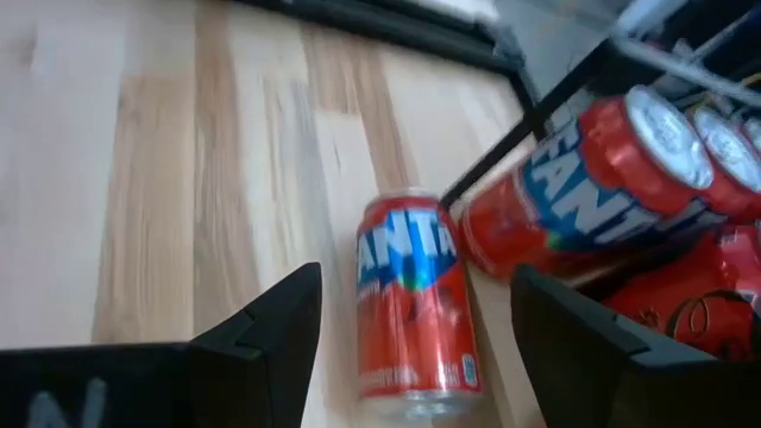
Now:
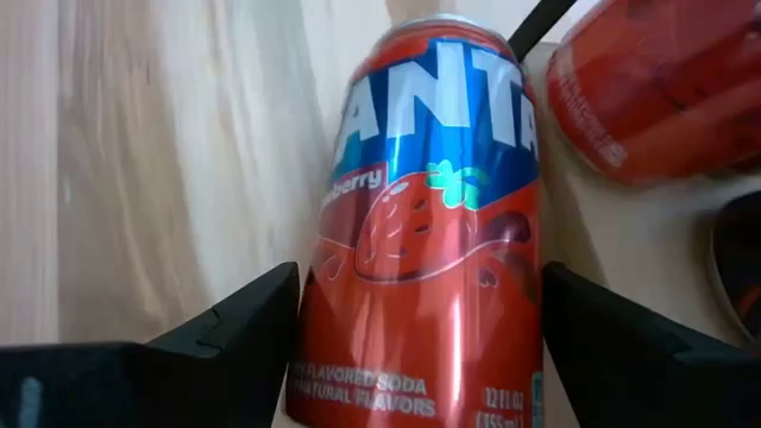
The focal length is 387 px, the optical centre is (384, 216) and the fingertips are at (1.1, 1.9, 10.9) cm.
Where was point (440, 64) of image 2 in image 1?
[394, 224]
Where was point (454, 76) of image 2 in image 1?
[401, 229]
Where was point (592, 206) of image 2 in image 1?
[482, 292]
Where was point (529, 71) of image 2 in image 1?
[452, 215]
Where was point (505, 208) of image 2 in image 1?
[440, 285]
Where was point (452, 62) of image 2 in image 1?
[399, 222]
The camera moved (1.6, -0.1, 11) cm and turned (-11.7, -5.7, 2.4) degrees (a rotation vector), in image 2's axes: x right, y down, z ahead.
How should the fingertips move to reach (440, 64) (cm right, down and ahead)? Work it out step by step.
Match in image 1: (394, 224)
Lens distortion: small
With the camera's turn undone = (394, 224) rotated by (11.7, 5.7, -2.4) degrees = (432, 143)
Parallax in y = 143 - 64 = 79 px
Pixels from centre = 143 - 216 = -73 px
Depth = (focal length * move down - pixels from centre * move ahead) / parallax = (387 * (-0.1) - (-73) * 11) / 79 = (-38.7 - (-803)) / 79 = 764.3 / 79 = 9.7 cm
Right of the camera = (x - centre x) * depth / focal length = (440 - 384) * 9.7 / 387 = 1.4 cm
Down from the camera = (y - centre y) * depth / focal length = (64 - 216) * 9.7 / 387 = -3.8 cm
From the fingertips = (right, down, depth) - fingertips = (1.4, -3.8, 9.7) - (1.1, 1.9, 10.9) = (0.3, -5.7, -1.2) cm
Would closing now pinch that exact spot? no
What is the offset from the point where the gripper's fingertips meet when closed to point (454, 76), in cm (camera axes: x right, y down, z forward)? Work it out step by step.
Match in image 1: (401, 229)
Lens distortion: small
With the camera's turn undone = (401, 229) rotated by (11.7, 5.7, -2.4) degrees = (439, 147)
Parallax in y = 147 - 76 = 71 px
Pixels from centre = 147 - 216 = -69 px
Depth = (focal length * move down - pixels from centre * move ahead) / parallax = (387 * (-0.1) - (-69) * 11) / 71 = (-38.7 - (-759)) / 71 = 720.3 / 71 = 10.1 cm
Right of the camera = (x - centre x) * depth / focal length = (454 - 384) * 10.1 / 387 = 1.8 cm
Down from the camera = (y - centre y) * depth / focal length = (76 - 216) * 10.1 / 387 = -3.7 cm
From the fingertips = (right, down, depth) - fingertips = (1.8, -3.7, 10.1) - (1.1, 1.9, 10.9) = (0.7, -5.6, -0.8) cm
Would closing now pinch that exact spot? no
